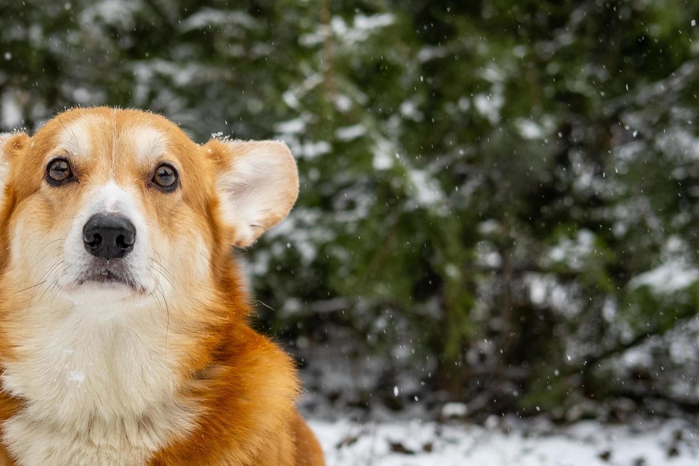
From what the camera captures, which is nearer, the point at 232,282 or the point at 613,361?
the point at 232,282

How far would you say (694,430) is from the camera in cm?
706

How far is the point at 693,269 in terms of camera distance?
21.6 feet

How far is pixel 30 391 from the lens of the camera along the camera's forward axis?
2661mm

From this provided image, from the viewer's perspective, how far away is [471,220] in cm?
689

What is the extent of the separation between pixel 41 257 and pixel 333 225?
3959mm

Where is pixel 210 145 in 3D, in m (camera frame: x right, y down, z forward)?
(-0.51, -0.32, 3.33)

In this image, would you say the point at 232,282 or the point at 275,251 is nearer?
the point at 232,282

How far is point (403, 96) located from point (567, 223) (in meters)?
1.57

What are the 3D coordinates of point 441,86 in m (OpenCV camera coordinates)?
(0.64, -1.05, 6.97)

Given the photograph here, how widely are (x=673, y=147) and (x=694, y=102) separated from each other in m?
0.36

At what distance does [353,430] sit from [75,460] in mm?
4142

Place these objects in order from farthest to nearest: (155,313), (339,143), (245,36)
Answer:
(245,36)
(339,143)
(155,313)

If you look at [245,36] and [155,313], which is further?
[245,36]

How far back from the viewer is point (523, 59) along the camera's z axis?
694 centimetres

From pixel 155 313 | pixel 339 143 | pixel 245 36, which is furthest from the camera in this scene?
pixel 245 36

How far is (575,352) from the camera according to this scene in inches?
296

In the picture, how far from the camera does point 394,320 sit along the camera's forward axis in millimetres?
7264

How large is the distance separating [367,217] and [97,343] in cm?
394

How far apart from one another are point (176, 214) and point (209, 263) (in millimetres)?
200

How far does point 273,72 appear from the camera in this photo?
694 centimetres

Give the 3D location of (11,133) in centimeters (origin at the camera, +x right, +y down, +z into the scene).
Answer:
(-123, -37, 325)

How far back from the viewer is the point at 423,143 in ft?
22.6
